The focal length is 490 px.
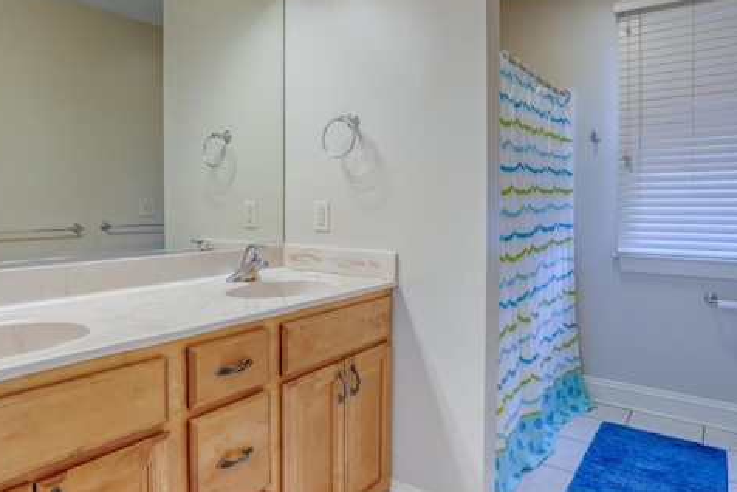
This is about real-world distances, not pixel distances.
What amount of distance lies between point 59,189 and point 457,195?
1.28 meters

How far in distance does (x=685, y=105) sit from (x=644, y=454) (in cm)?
173

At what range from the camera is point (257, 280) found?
6.03ft

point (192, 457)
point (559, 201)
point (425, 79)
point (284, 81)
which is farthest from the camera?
point (559, 201)

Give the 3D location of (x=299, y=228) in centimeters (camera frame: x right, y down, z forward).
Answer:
(-30, -8, 207)

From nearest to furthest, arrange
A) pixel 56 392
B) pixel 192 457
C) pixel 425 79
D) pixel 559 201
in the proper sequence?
pixel 56 392 → pixel 192 457 → pixel 425 79 → pixel 559 201

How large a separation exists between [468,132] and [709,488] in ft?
5.72

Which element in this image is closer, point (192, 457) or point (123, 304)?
point (192, 457)

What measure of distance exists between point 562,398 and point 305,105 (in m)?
2.04

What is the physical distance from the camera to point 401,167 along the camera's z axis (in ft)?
5.82

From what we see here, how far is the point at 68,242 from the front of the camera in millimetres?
1454

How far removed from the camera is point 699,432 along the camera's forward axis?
2.64 metres

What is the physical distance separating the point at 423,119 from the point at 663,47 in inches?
69.3

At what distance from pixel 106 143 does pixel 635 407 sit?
9.66 feet

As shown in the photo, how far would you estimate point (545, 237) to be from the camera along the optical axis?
7.97 ft

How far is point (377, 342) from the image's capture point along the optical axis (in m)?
1.76

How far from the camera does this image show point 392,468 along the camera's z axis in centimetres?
188

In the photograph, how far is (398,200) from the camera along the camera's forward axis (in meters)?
1.79

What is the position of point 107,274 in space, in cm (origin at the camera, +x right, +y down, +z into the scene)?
(-84, 9, 151)

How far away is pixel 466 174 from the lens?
5.40 feet

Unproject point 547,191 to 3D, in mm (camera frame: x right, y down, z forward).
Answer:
(850, -270, 2422)

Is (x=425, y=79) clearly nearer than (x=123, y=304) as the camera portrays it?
No

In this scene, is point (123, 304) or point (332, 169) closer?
point (123, 304)
